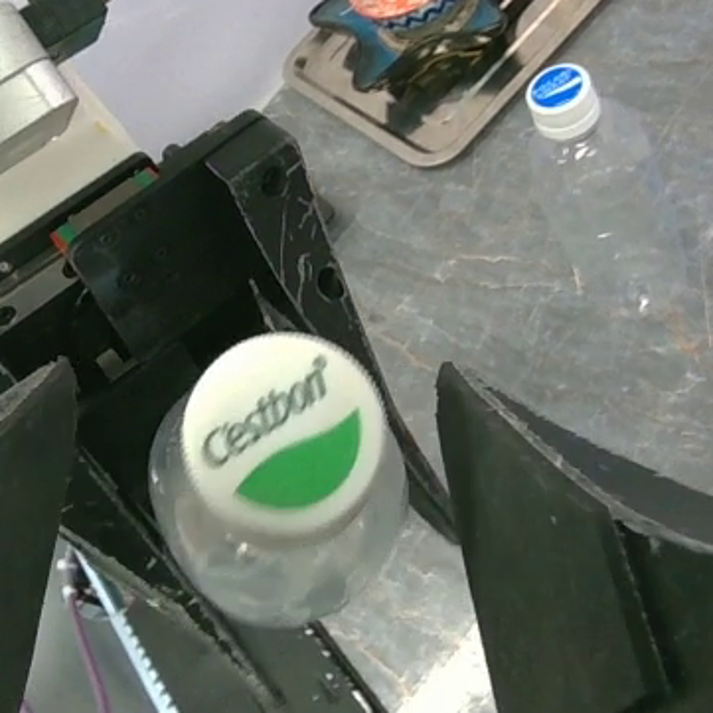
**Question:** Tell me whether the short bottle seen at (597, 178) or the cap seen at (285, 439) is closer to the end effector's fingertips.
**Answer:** cap

